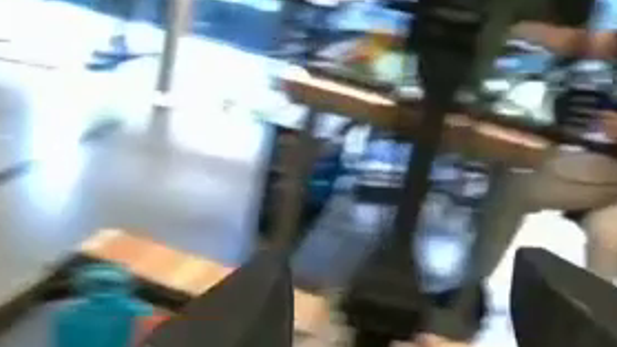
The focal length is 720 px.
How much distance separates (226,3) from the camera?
4471 mm

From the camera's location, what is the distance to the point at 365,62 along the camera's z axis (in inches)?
93.56

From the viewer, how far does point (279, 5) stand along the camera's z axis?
174.91 inches

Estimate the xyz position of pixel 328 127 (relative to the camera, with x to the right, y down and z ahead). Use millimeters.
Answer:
(60, -137, 2095)

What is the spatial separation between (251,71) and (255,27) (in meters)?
0.28

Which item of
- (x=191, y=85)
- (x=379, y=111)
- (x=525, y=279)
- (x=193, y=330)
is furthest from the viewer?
(x=191, y=85)

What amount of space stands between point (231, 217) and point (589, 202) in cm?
151.1

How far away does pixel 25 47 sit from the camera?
4696 mm

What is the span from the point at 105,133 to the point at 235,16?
123.5 cm

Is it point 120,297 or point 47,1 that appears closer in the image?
point 120,297

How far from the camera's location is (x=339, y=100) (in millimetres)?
2048

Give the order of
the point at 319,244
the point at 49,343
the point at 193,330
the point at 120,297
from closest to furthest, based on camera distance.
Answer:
the point at 193,330
the point at 120,297
the point at 49,343
the point at 319,244

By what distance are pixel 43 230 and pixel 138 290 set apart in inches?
78.36

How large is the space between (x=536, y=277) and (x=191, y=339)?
4.7 cm

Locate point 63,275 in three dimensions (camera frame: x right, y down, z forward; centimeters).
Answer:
(-28.5, 11.8, 84.8)

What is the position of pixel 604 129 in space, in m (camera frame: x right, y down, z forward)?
(0.887, -0.133, 2.103)

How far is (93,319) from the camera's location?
0.65 metres

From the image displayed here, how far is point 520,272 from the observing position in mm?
100

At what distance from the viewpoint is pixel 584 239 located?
7.710 ft

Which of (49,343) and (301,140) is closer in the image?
(49,343)

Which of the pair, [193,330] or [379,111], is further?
[379,111]

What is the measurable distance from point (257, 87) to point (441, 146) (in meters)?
3.97

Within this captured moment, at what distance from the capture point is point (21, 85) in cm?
417.0
